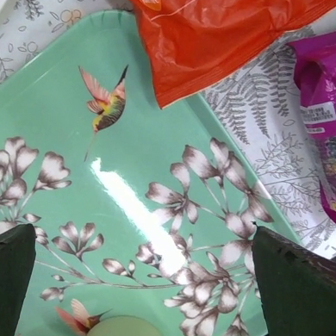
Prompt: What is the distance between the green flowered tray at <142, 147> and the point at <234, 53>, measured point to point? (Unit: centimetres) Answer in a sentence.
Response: A string stretched from the green flowered tray at <142, 147> to the point at <234, 53> would measure 10.2 centimetres.

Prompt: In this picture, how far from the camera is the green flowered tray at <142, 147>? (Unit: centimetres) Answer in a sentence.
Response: The green flowered tray at <142, 147> is at a depth of 31.2 centimetres.

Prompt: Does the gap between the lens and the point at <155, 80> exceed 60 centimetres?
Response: no

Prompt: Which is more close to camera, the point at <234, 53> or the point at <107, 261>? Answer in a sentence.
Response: Weighing the point at <234, 53> against the point at <107, 261> for camera distance, the nearer is the point at <234, 53>.

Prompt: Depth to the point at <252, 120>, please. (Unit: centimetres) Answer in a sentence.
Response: The point at <252, 120> appears at a camera distance of 31.7 centimetres.

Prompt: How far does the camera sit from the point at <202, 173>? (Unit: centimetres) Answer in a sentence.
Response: The distance from the camera to the point at <202, 173> is 31.8 centimetres.

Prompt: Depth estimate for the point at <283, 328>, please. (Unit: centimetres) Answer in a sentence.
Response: Relative to the camera, the point at <283, 328> sits at a depth of 11.4 centimetres.

